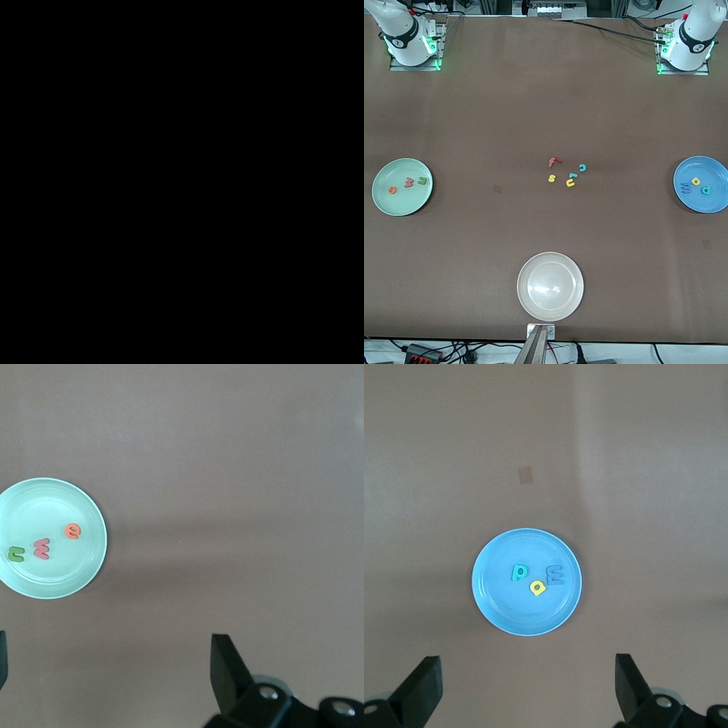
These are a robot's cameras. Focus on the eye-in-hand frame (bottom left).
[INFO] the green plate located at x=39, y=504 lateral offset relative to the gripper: Left by 14.1cm.
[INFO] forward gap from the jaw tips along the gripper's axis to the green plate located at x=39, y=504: 41.1cm.
